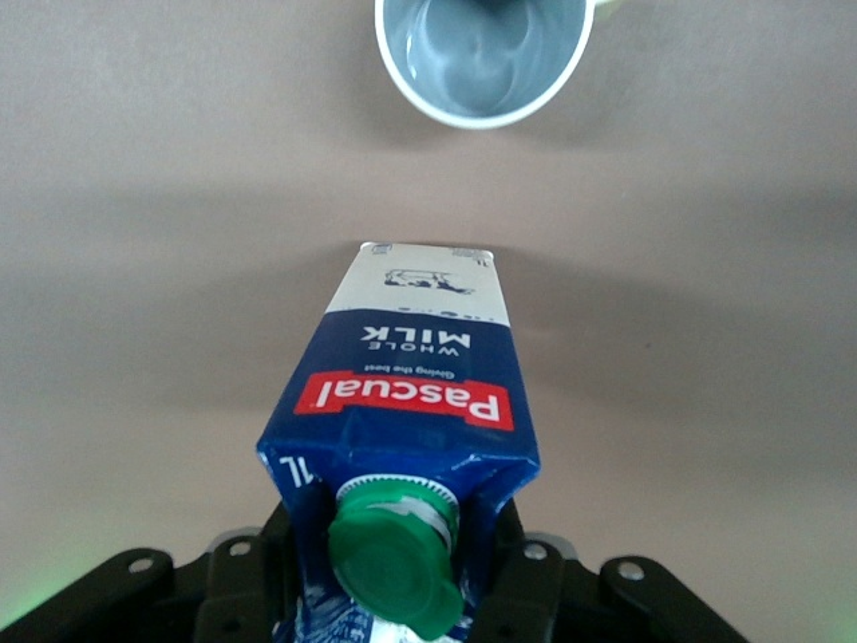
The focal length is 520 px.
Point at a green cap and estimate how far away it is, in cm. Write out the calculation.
Pixel: (394, 529)
Edge pixels: (332, 563), (449, 555)
Apparent size = sqrt((449 - 332)^2 + (563 - 555)^2) = 117 px
True size ≈ 2.8 cm
Distance = focal length * true size / apparent size = 520 * 2.8 / 117 = 12.4 cm
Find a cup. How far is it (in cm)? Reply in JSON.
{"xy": [477, 63], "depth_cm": 28.7}
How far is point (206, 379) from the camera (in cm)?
37.3
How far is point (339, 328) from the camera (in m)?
0.179
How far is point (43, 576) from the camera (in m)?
0.458
